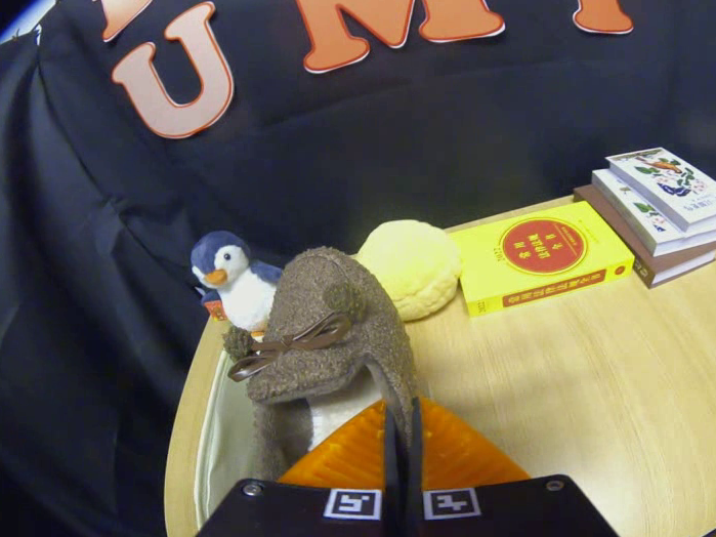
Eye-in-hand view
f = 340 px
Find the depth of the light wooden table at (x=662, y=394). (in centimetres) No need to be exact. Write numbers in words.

Twenty-four centimetres.

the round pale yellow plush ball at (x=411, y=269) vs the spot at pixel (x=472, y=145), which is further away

The spot at pixel (x=472, y=145).

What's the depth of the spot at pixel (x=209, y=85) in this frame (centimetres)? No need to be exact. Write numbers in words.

Fifty-two centimetres.

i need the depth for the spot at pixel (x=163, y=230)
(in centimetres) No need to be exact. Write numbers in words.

Eighty centimetres.

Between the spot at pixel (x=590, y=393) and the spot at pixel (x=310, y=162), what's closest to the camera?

The spot at pixel (x=590, y=393).

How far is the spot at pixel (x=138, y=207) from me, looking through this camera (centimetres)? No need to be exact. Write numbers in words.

Seventy-four centimetres.

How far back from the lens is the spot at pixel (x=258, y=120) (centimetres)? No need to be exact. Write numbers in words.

Fifty-seven centimetres.

